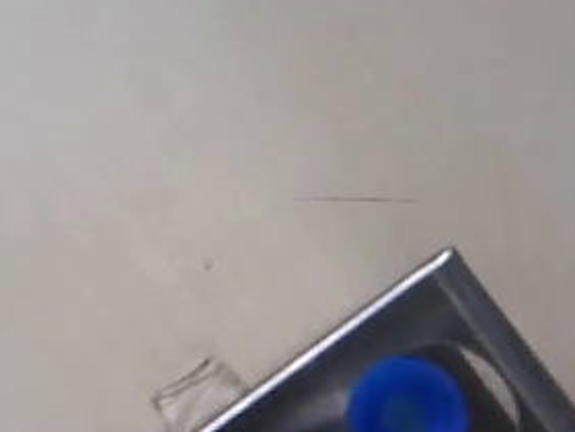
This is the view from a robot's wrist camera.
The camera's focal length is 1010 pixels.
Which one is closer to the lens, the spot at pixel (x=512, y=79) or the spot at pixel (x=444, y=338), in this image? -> spot at pixel (x=444, y=338)
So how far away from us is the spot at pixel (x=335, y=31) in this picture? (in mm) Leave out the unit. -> 235
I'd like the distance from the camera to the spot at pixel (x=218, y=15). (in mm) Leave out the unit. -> 236
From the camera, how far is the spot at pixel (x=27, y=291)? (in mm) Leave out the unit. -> 223
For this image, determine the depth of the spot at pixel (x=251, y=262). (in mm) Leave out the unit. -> 224
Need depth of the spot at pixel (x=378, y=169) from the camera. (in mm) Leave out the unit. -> 229
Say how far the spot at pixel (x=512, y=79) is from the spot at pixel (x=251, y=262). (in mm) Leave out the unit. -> 73
